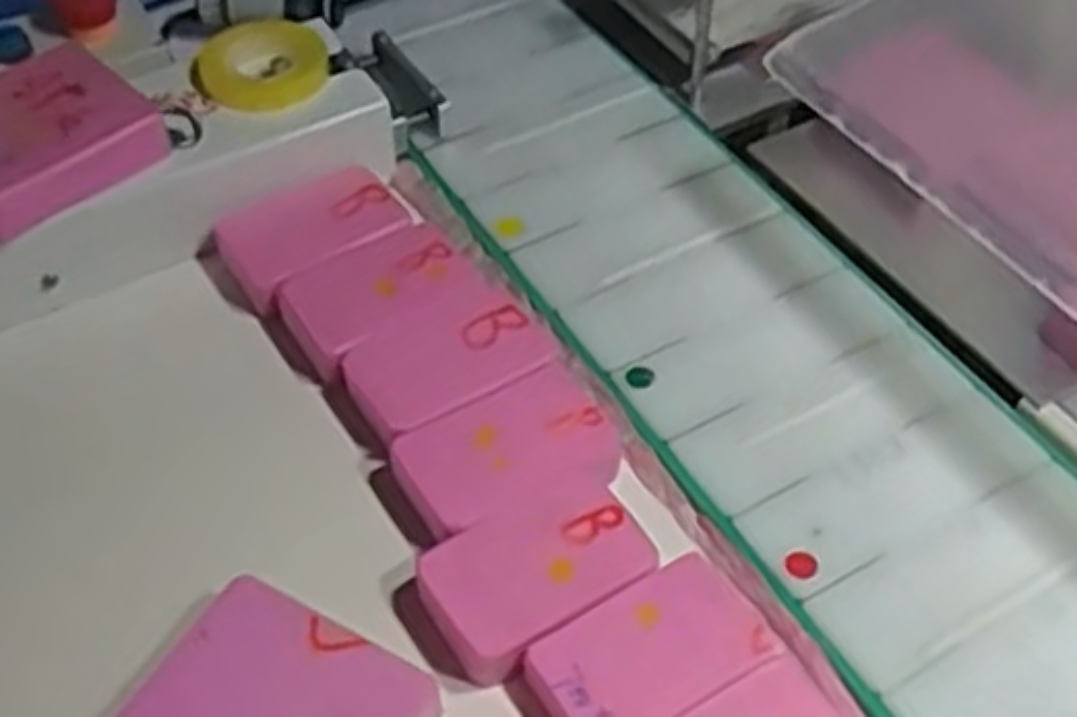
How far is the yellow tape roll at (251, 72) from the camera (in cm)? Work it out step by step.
Endpoints: (191, 68), (330, 68)
Real size ≈ 5.8 cm
Size in pixels = 330 − 191 = 139 px
Focal length ≈ 1260 px
Distance from the camera = focal length × real size / size in pixels = 1260 × 5.8 / 139 = 52.6 cm
